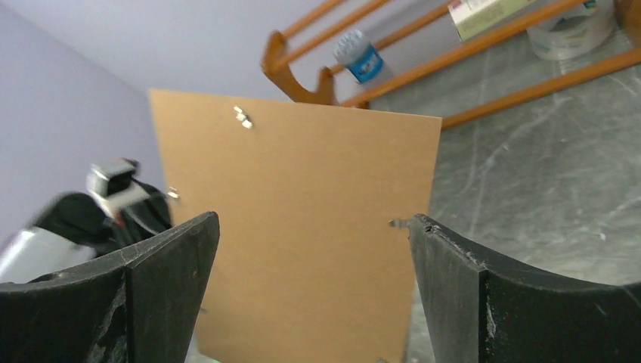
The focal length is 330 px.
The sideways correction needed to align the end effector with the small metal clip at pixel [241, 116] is 7.6 centimetres to the left.
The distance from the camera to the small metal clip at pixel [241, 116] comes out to 31.4 centimetres.
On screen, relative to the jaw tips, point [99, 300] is lower.
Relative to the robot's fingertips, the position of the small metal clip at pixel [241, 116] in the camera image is higher.
